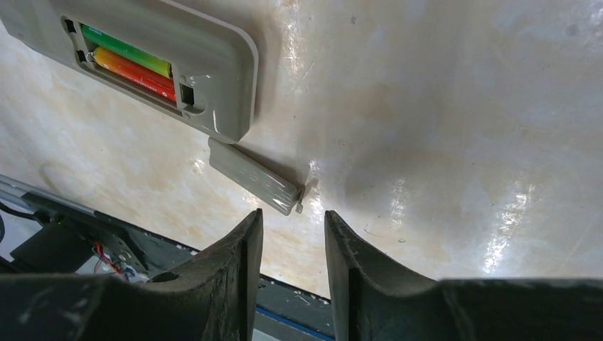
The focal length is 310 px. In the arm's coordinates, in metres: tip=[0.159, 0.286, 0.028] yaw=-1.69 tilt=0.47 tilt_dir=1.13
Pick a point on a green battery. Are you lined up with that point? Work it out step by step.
Green battery: pixel (143, 58)
Spot straight below the gripper: (308, 192)
Error right in the image ≈ -0.061 m
Error up in the image ≈ 0.067 m
Image right, in the arm's axes = (cos(yaw), sin(yaw)) = (cos(-1.69), sin(-1.69)) = (-0.119, -0.993)
Image up, in the arm's axes = (-sin(yaw), cos(yaw)) = (0.993, -0.119)
Move = error right × image right + error up × image up = -0.061 × (-0.119, -0.993) + 0.067 × (0.993, -0.119) = (0.074, 0.053) m
New position = tip + move = (0.159, 0.286) + (0.074, 0.053) = (0.233, 0.339) m
Distance to move = √(0.074² + 0.053²) = 0.091 m
Lined up (within 0.02 m)? 0.091 ≥ 0.02, so no
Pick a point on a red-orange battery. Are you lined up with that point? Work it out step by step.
Red-orange battery: pixel (122, 67)
Spot straight below the gripper: (308, 192)
Error right in the image ≈ -0.076 m
Error up in the image ≈ 0.061 m
Image right, in the arm's axes = (cos(yaw), sin(yaw)) = (cos(-1.69), sin(-1.69)) = (-0.119, -0.993)
Image up, in the arm's axes = (-sin(yaw), cos(yaw)) = (0.993, -0.119)
Move = error right × image right + error up × image up = -0.076 × (-0.119, -0.993) + 0.061 × (0.993, -0.119) = (0.070, 0.068) m
New position = tip + move = (0.159, 0.286) + (0.070, 0.068) = (0.229, 0.354) m
Distance to move = √(0.070² + 0.068²) = 0.098 m
Lined up (within 0.02 m)? 0.098 ≥ 0.02, so no
